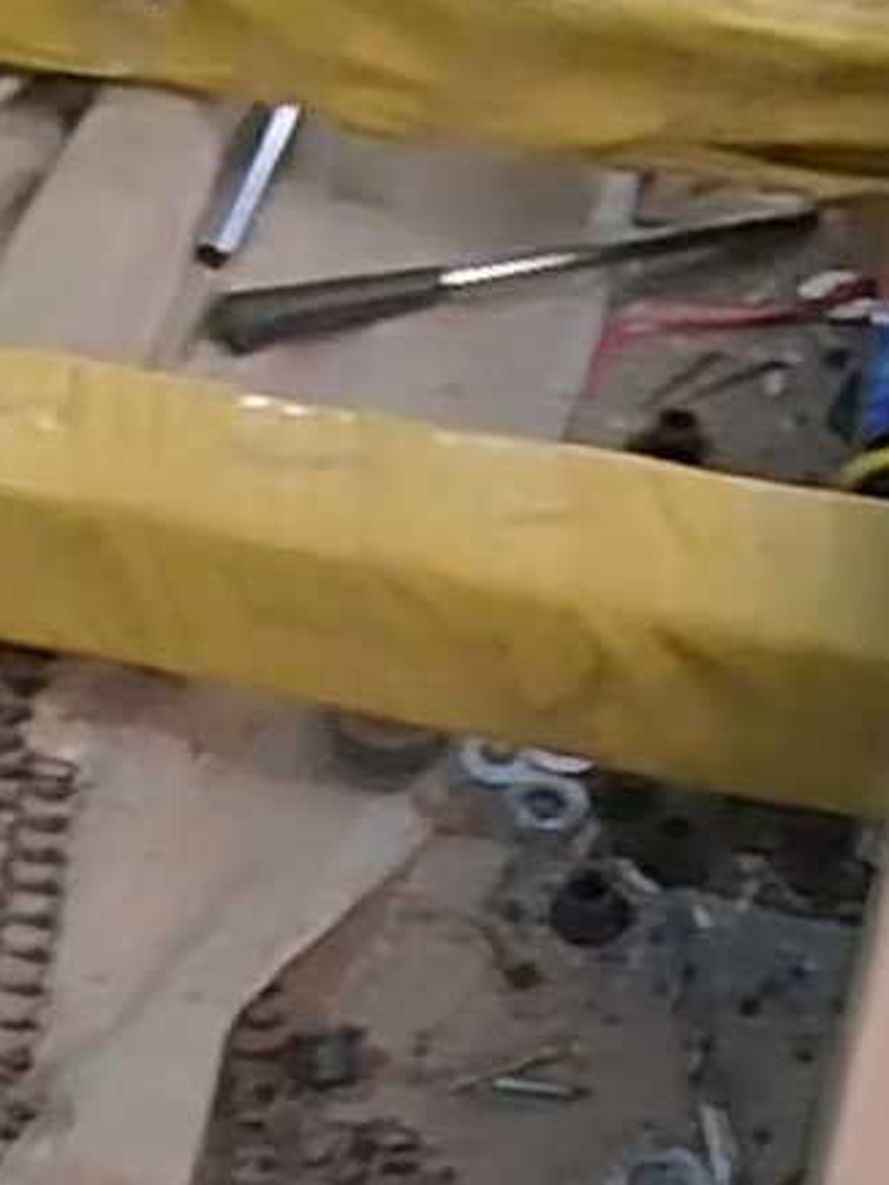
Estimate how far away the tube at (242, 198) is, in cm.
95.0
